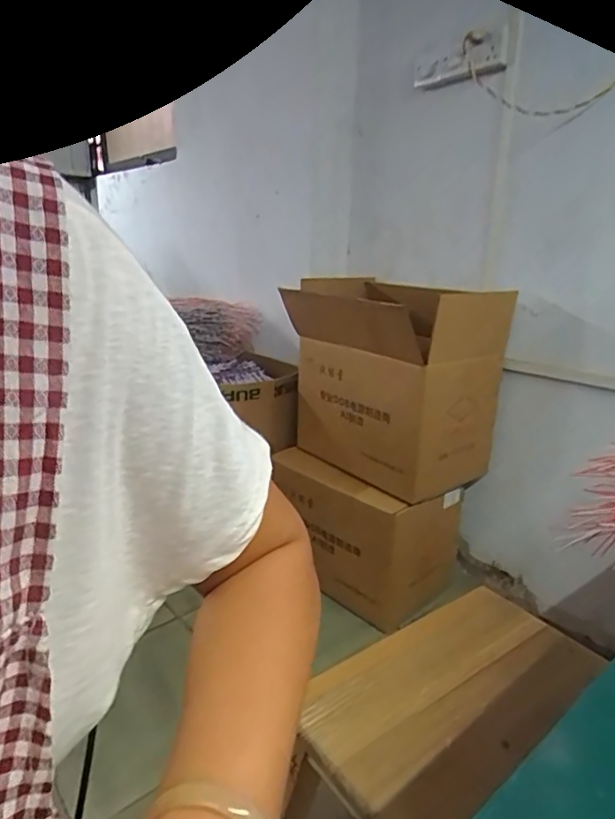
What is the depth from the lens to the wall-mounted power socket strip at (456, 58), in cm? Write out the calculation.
Edge pixels: (414, 70), (507, 46)
Actual span parallel to the image plane ~ 24.4 cm
Span in the image = sqrt((507 - 414)**2 + (70 - 46)**2) = 96 px
Focal length ~ 540 px
Distance from the camera = focal length * actual span / span in the image = 540 * 24.4 / 96 = 137.2 cm
